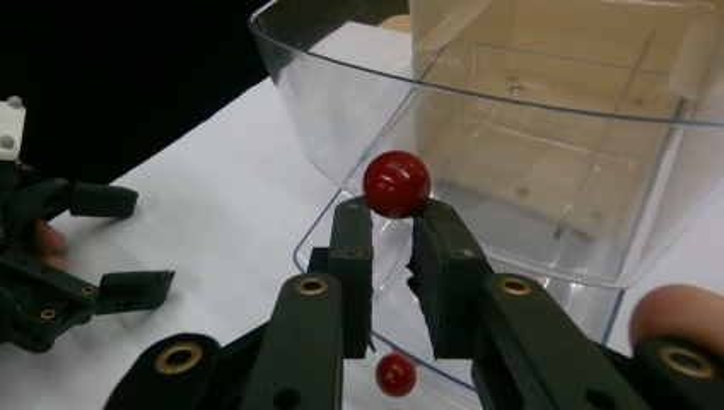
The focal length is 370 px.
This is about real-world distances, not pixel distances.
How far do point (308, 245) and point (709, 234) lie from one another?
0.235 meters

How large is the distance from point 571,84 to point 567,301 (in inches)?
7.17

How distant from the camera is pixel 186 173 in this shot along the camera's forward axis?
0.317m

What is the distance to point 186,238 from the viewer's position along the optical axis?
0.874 feet

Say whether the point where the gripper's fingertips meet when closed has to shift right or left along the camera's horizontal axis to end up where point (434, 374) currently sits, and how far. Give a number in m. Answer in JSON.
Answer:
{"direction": "right", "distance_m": 0.027}

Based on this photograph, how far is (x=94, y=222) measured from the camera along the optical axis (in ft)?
0.952

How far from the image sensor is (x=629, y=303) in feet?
0.622

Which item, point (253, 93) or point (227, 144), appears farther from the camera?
point (253, 93)

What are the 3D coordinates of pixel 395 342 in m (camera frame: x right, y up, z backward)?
(0.018, -0.073, -0.195)

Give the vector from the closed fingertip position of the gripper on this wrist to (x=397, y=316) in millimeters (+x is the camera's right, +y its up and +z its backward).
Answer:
(11, -55, -92)

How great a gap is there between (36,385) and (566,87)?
0.404 meters

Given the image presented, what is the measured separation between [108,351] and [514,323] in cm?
24.2

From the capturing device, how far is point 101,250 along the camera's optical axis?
270mm

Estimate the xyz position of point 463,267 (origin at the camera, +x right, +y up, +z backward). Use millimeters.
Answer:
(21, -13, -75)

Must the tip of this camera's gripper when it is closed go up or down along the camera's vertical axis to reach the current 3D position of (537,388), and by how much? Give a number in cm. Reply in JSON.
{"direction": "down", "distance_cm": 1.8}

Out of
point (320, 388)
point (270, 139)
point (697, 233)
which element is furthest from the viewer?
point (270, 139)

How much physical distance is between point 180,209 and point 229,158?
0.202 ft

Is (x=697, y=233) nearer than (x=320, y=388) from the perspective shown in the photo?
No

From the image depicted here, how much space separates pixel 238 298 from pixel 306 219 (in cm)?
6.9

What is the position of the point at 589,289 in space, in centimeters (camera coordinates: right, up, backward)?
(12.2, -4.6, -19.8)

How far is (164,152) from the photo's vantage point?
1.119ft

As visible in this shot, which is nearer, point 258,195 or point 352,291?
point 352,291

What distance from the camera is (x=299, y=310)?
6.3cm

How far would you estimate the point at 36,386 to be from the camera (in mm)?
208

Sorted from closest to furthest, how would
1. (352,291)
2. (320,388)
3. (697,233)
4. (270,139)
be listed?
(320,388) < (352,291) < (697,233) < (270,139)

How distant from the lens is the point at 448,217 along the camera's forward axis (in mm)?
92

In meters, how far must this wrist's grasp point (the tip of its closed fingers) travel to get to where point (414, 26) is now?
0.123
